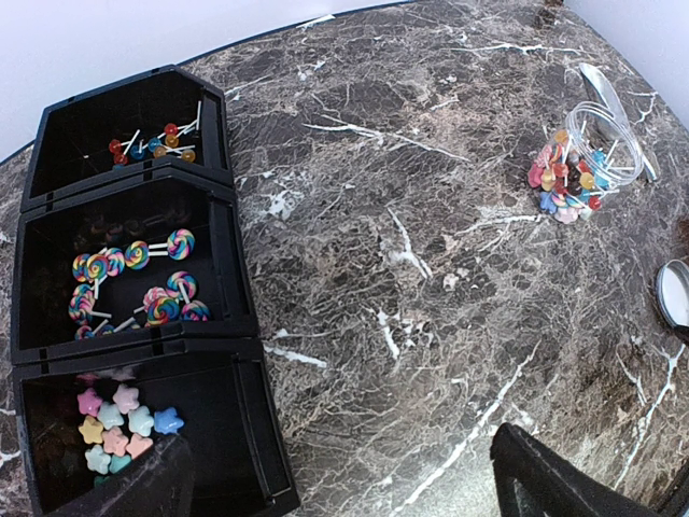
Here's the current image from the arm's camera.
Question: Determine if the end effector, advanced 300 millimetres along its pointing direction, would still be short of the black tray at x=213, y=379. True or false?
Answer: False

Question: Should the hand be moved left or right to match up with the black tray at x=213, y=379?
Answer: Left

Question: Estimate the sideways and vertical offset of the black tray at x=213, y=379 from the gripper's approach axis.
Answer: Left: 95 millimetres, down: 100 millimetres

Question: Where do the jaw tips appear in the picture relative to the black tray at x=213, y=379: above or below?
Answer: Below

